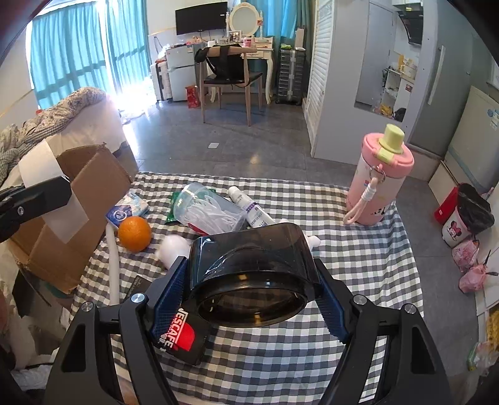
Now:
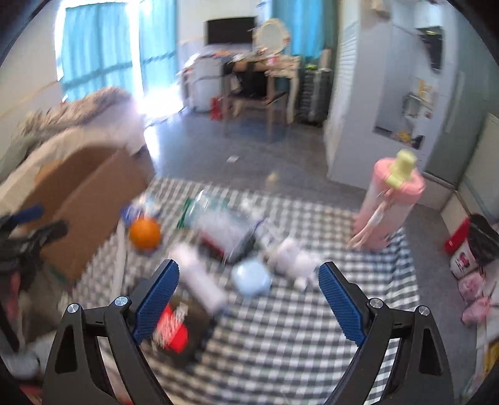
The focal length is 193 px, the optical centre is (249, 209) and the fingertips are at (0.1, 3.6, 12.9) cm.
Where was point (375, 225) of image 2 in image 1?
[368, 200]
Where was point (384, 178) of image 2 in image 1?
[374, 153]
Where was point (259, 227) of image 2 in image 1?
[251, 212]
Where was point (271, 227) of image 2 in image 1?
[263, 210]
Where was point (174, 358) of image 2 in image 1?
[184, 358]
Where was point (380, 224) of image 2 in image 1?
[373, 199]
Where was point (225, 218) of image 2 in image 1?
[215, 206]
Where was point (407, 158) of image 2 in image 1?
[395, 132]
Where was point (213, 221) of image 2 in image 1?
[203, 211]
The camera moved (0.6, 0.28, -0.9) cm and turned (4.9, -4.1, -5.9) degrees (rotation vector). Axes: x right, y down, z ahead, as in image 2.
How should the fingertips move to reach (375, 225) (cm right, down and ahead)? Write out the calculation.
Same point in image 1: (368, 200)
Lens distortion: too large to triangulate
Depth ≈ 23.3 cm
Right of the camera ≈ 18.2 cm
Down from the camera ≈ 2.3 cm
From the fingertips = (right, down, depth) - fingertips = (18.2, 2.3, 23.3) - (0.1, 3.6, 12.9) = (18.1, -1.3, 10.4) cm
Between the fingers? no
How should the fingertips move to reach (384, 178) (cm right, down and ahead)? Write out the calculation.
Same point in image 1: (374, 153)
Lens distortion: too large to triangulate
Depth ≈ 21.2 cm
Right of the camera ≈ 18.3 cm
Down from the camera ≈ -4.2 cm
From the fingertips = (right, down, depth) - fingertips = (18.3, -4.2, 21.2) - (0.1, 3.6, 12.9) = (18.2, -7.8, 8.3) cm
Between the fingers? no
